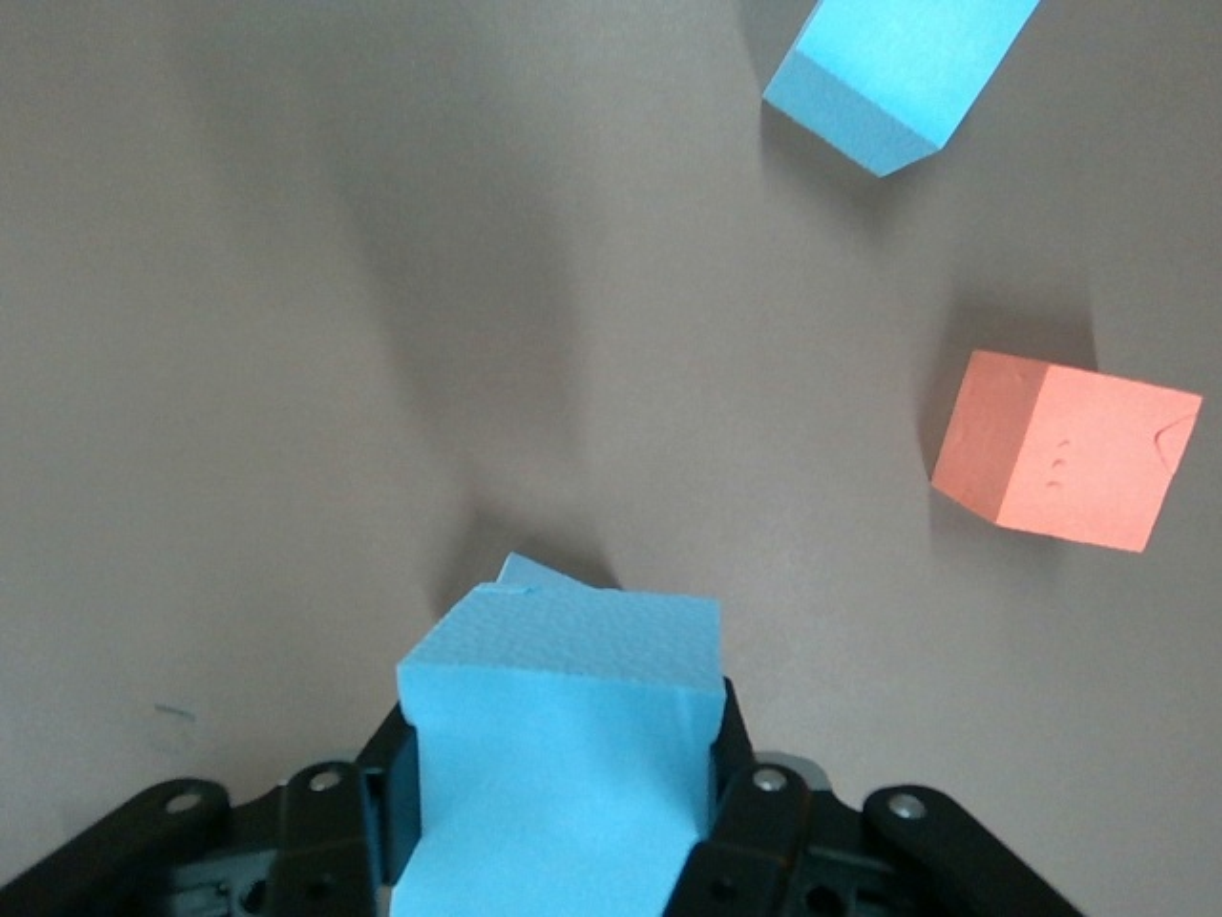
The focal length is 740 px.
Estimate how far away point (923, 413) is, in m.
0.326
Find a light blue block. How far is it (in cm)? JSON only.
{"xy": [881, 75], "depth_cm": 24.0}
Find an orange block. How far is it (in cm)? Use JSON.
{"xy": [1054, 449], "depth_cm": 27.0}
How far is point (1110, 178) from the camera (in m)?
0.304
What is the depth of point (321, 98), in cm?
29.4
